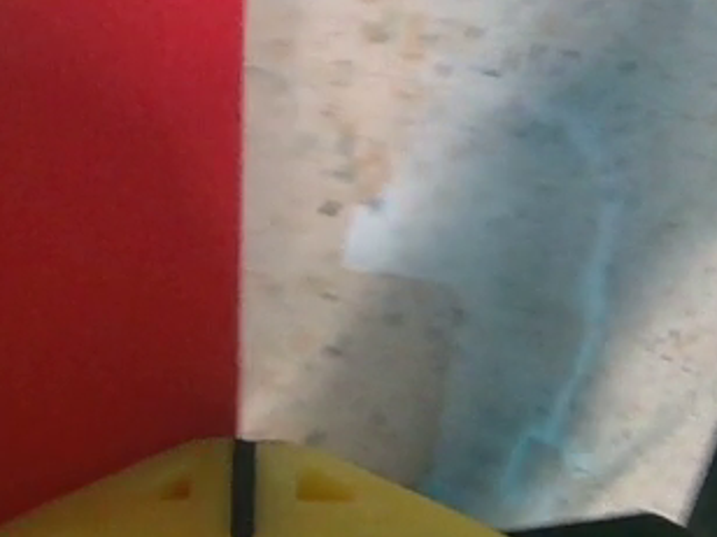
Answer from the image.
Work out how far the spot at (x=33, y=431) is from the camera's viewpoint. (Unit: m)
about 0.073m

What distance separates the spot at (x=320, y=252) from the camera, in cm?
about 10.5cm

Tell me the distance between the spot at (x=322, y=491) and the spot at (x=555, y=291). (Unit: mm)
about 87mm

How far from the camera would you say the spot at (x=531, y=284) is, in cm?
about 15.0cm

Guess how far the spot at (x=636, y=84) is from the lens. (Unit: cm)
about 15.3cm

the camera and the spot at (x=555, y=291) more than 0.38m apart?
no

